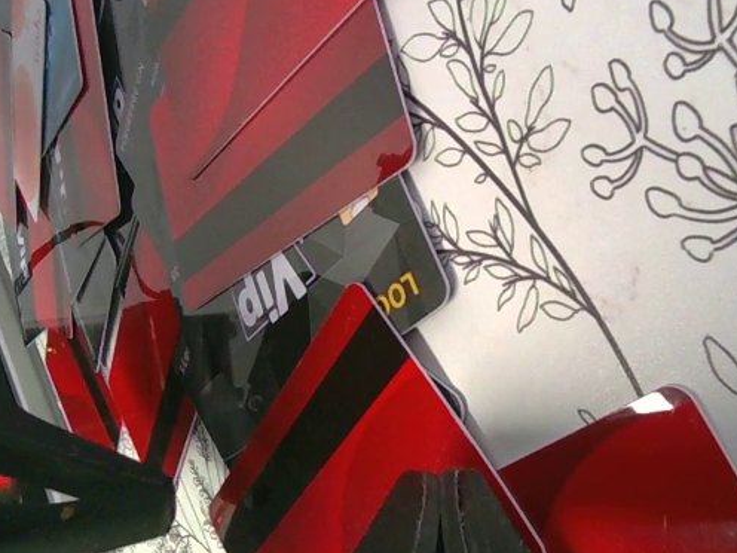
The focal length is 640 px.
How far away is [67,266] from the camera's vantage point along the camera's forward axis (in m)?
0.249

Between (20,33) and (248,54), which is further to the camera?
(20,33)

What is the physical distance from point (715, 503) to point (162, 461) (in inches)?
6.54

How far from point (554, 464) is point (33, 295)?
0.920 feet

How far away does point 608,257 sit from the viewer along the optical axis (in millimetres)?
75

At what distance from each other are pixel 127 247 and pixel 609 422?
0.160m

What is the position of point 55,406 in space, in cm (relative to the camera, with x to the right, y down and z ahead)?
(-13.6, 5.7, 29.6)

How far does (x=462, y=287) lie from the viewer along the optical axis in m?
0.095

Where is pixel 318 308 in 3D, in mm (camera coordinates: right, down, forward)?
(-9, 6, 121)

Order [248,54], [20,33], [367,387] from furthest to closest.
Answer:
[20,33] > [248,54] > [367,387]

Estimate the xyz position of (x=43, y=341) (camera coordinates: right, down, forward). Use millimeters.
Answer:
(-143, 29, 299)

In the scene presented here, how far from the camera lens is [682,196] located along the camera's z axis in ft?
0.221

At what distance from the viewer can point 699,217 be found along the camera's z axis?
0.066 meters

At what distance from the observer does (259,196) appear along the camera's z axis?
134mm

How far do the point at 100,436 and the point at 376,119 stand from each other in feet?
0.629

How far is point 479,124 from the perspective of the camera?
9.0cm

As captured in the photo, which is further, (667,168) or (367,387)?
(367,387)

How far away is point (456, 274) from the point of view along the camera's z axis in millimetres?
95

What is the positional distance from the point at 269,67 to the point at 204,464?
4.13 inches

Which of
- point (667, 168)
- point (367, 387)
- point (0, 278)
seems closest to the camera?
point (667, 168)

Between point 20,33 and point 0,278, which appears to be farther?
point 0,278

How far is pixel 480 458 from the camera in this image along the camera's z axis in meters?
0.094

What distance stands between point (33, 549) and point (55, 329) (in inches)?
5.32
